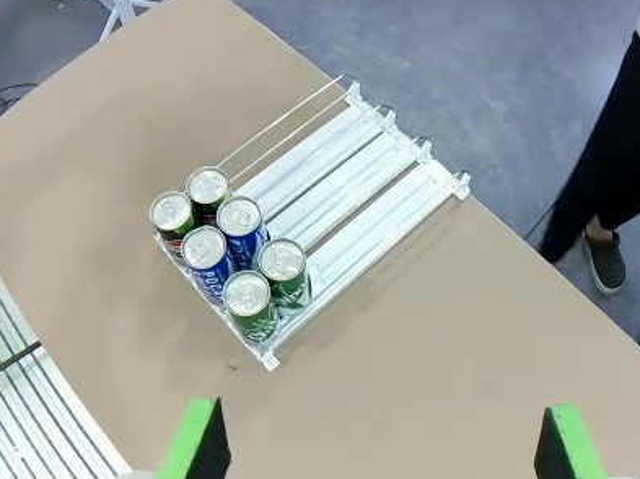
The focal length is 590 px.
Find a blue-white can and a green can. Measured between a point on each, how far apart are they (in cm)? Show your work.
Blue-white can: at (204, 246), depth ≈ 63.3 cm
Green can: at (248, 294), depth ≈ 61.5 cm
Difference across the image ≈ 7.4 cm
Depth difference = 63.3 - 61.5 = 1.8 cm
Total distance = sqrt(difference across the image^2 + depth difference^2) = sqrt(7.4^2 + 1.8^2) = 7.6 cm
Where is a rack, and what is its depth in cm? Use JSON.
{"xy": [346, 184], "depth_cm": 83.0}
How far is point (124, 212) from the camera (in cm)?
80.5
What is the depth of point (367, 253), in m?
0.787
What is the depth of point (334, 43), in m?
2.082
